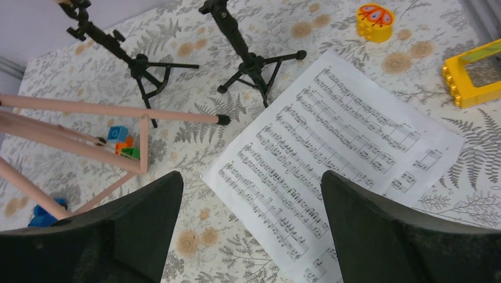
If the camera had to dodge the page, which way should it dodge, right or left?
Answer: left
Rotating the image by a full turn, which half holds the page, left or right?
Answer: right
